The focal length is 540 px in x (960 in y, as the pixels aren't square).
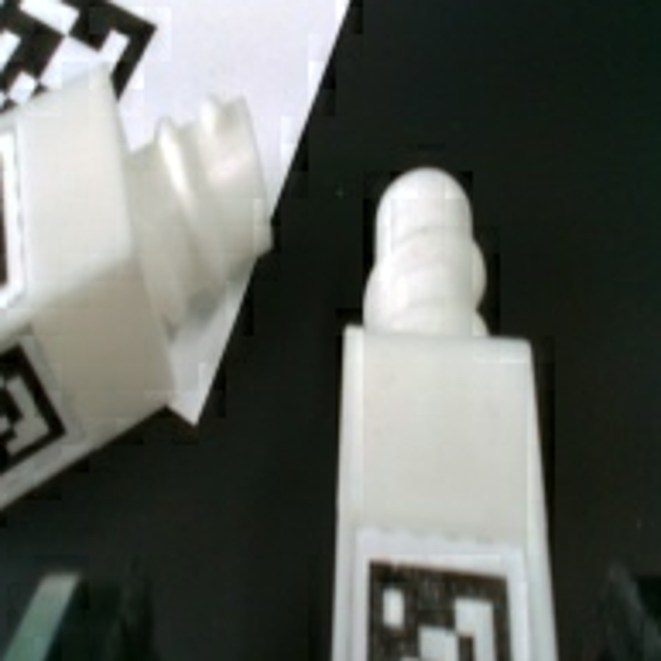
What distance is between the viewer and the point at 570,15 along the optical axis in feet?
0.523

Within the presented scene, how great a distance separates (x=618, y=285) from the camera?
0.128 m

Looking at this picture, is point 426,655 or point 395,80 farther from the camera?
point 395,80

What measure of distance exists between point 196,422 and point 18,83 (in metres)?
0.085

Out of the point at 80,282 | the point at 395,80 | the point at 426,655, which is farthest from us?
the point at 395,80

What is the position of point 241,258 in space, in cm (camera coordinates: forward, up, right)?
(11.9, 0.9, -1.9)

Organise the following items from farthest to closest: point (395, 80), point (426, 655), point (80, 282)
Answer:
point (395, 80), point (80, 282), point (426, 655)

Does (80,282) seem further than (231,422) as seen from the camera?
No

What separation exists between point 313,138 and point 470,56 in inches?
1.90

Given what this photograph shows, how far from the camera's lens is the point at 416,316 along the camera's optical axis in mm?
97

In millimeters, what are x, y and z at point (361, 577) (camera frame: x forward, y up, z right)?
(78, -20, 4)

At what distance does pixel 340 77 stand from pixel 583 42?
0.232 ft

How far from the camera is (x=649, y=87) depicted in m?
0.149

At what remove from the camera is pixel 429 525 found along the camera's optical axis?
3.15 inches

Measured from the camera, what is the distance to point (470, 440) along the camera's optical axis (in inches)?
3.30

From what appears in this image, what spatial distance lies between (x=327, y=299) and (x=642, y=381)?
0.236 ft

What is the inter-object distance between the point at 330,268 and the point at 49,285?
61 millimetres

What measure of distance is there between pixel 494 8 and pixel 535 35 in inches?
0.51

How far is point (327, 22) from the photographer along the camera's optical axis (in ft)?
0.526

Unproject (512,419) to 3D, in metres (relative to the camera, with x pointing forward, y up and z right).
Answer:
(0.084, -0.008, 0.028)

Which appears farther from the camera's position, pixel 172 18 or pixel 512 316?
pixel 172 18

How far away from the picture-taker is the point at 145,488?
0.115 m

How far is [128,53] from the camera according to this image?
0.516 feet
